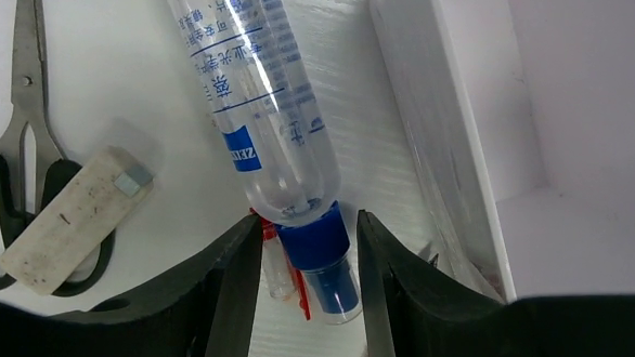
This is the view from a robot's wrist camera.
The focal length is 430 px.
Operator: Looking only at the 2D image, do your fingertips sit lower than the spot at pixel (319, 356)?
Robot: No.
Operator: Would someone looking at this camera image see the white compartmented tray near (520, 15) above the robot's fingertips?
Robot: Yes.
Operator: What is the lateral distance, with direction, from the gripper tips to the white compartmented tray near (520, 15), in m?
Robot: Should be 0.07m to the right.
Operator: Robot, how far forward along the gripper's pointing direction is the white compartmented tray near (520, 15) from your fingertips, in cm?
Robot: Around 5cm to go.
